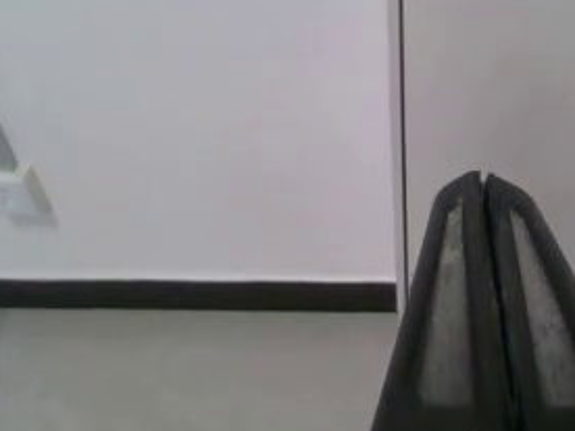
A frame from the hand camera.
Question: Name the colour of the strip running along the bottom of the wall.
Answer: The strip along the bottom of the wall is black.

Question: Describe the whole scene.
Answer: A plain, pale wall with a dark strip along its base meets a grey floor, and a vertical edge with a thin dark line separates it from another pale surface on the right. Part of a white fixture shows at the left edge. The closed dark fingers of a gripper rise from the lower right.

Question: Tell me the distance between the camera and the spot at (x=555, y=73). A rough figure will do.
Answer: 0.52 meters

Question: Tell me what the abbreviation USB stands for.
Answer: Universal Serial Bus

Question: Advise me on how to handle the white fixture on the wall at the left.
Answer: Leave it in place and avoid bumping or pulling on it, as it appears to be fixed to the wall.

